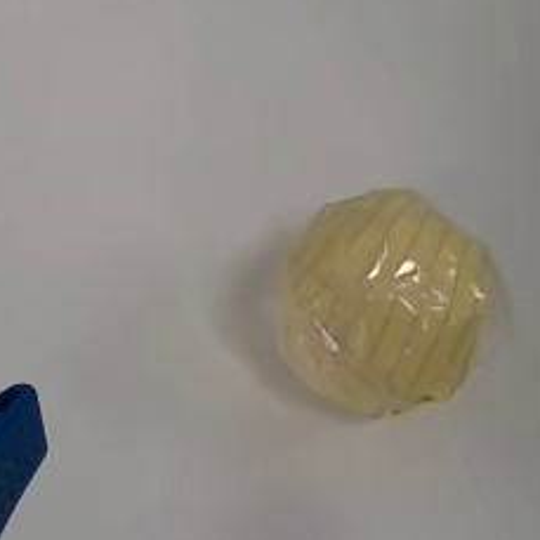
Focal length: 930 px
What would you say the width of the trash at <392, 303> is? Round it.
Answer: 7 centimetres.
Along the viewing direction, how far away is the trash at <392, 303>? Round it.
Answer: 27 centimetres.
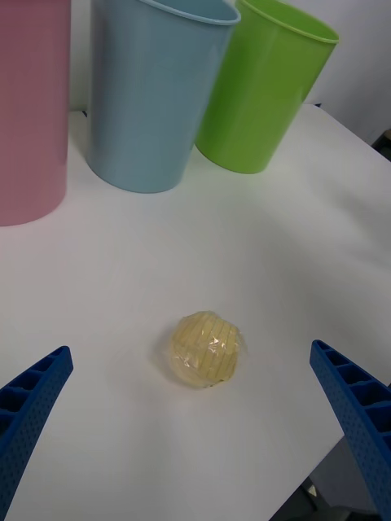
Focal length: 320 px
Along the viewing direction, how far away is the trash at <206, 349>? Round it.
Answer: 28 centimetres.
